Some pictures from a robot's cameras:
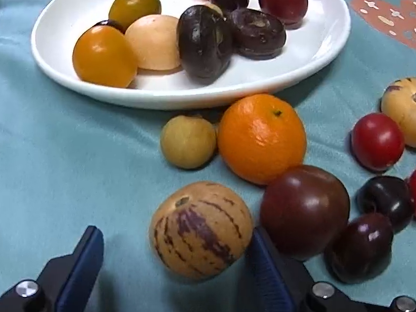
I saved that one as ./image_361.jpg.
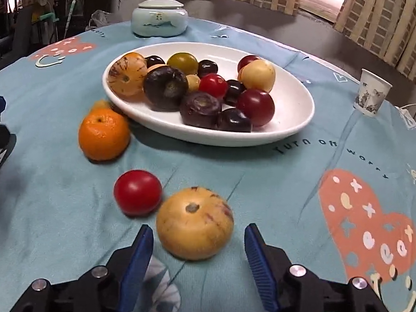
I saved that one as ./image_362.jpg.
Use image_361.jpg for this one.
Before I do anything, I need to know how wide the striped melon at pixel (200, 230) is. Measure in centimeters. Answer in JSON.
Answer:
{"answer_cm": 3.7}
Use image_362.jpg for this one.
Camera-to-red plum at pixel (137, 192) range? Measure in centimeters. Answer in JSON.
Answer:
{"answer_cm": 13.2}
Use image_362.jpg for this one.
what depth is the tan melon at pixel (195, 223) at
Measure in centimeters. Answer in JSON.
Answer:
{"answer_cm": 11.5}
